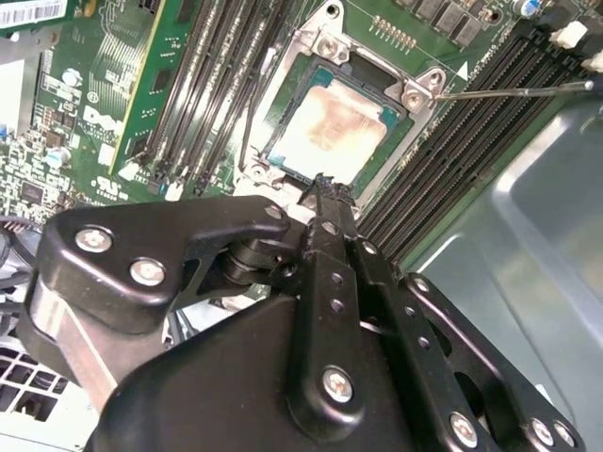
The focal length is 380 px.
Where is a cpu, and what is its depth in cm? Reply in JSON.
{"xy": [330, 133], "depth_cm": 18.0}
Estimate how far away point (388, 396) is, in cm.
7.4
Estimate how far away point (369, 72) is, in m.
0.17
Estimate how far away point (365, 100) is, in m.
0.17
